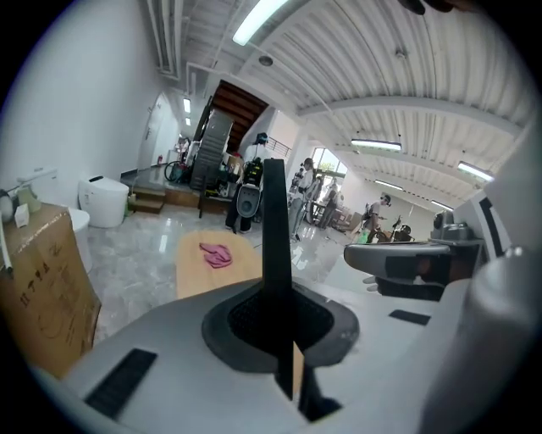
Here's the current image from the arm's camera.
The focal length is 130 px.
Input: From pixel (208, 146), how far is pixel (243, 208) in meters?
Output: 1.59
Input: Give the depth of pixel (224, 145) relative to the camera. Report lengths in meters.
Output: 2.36
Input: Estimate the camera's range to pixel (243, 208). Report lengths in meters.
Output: 1.77
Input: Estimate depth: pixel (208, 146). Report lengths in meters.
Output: 2.20
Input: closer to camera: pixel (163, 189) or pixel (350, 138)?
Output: pixel (163, 189)
